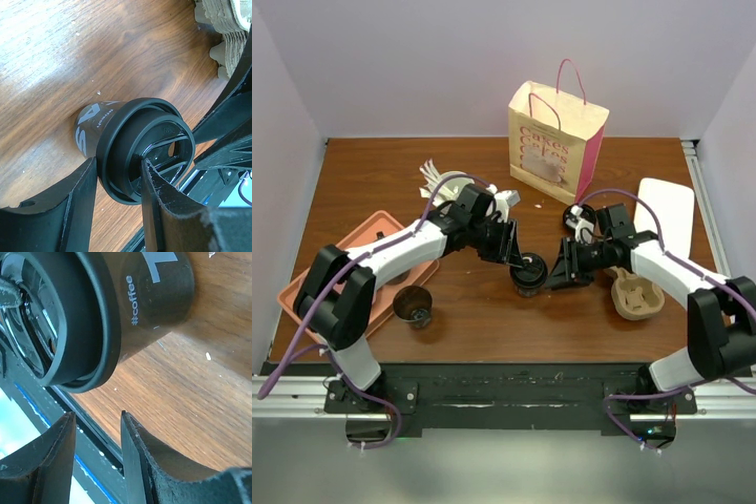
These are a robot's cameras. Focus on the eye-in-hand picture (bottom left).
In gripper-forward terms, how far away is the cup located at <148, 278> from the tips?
3.8 centimetres
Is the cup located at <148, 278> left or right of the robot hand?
right
